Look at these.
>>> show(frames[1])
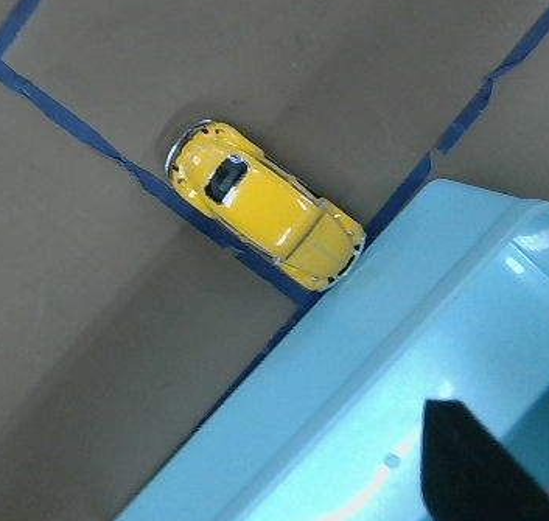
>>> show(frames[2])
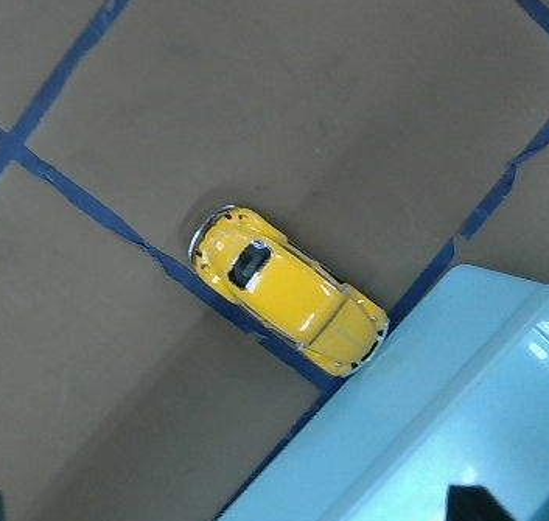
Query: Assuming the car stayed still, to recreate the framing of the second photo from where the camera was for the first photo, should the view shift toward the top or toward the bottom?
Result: toward the top
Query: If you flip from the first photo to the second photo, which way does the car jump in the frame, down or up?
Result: down
